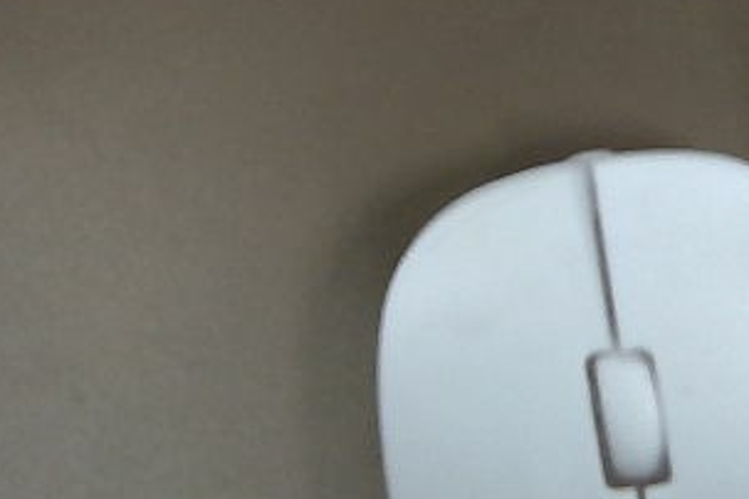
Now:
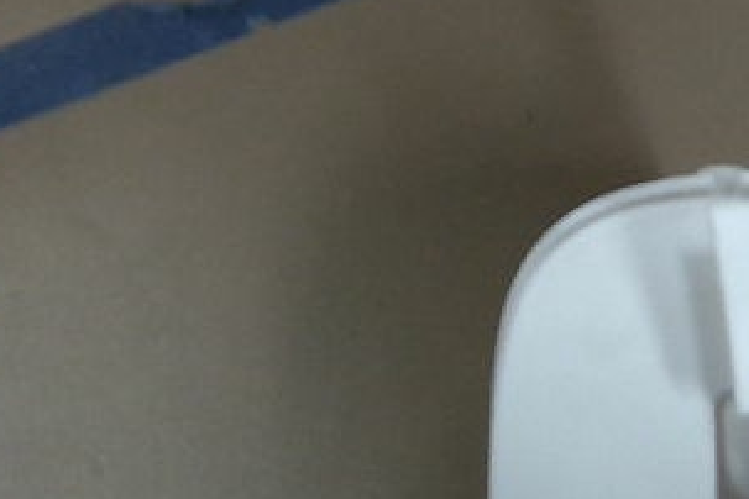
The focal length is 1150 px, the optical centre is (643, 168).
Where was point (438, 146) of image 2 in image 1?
[459, 19]
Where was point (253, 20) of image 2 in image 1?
out of view
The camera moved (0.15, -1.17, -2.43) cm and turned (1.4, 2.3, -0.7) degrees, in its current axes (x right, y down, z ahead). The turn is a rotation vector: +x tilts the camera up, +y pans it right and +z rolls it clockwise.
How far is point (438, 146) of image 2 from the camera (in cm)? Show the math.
Match in image 1: (459, 19)
Lens distortion: small
With the camera's turn undone = (459, 19) rotated by (-1.4, -2.3, 0.7) degrees = (414, 44)
Shift in y = 44 - 146 = -102 px
Pixels from centre = 44 - 168 = -124 px
Depth = (focal length × move down - pixels from centre × move ahead) / shift = (1150 × (-1.17) - (-124) × (-2.43)) / (-102) = (-1345.5 - 301.32) / (-102) = -1646.82 / (-102) = 16.1 cm
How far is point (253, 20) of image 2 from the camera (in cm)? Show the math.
Match in image 1: out of view, so can't triangulate
Depth by eye ≈ 15.5 cm
